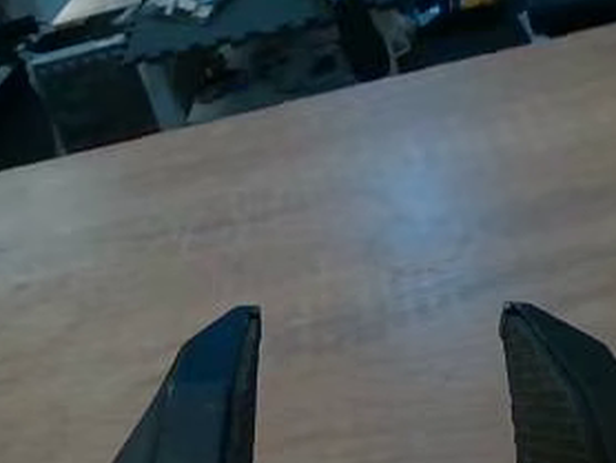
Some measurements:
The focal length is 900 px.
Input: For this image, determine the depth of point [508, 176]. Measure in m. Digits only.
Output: 0.361
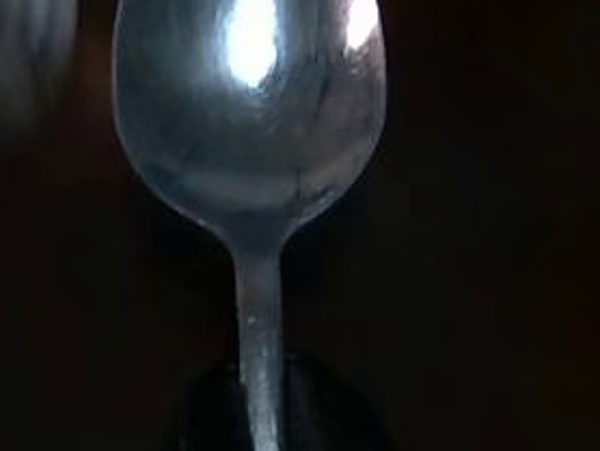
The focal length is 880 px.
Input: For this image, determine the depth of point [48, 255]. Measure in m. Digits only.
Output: 0.125
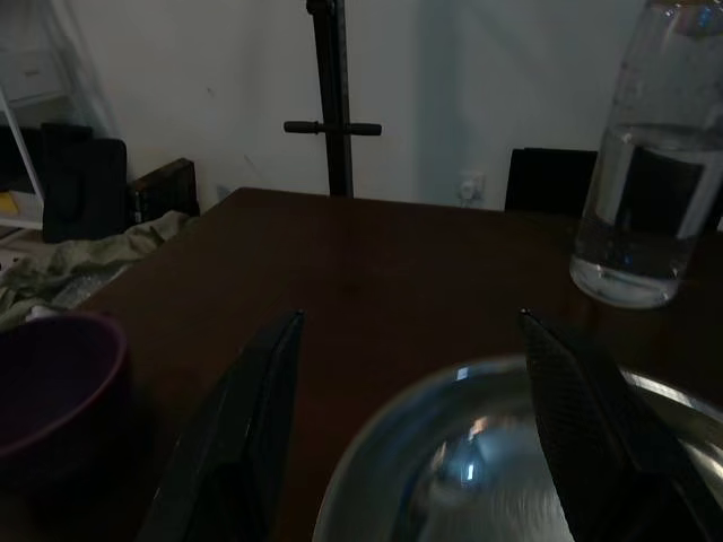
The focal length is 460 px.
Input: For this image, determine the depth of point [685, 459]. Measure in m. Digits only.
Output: 0.066
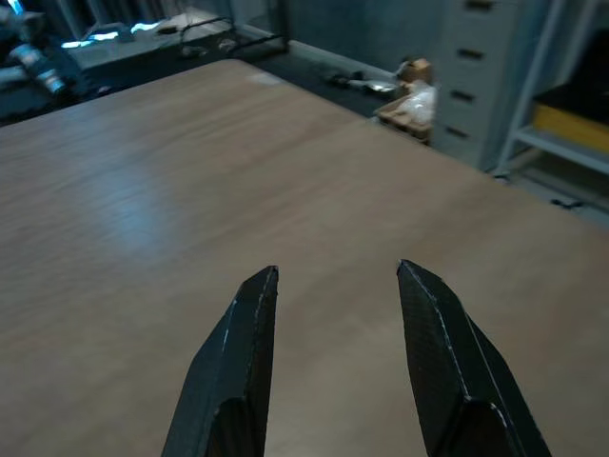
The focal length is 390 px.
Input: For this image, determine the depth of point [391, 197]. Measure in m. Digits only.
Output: 0.298
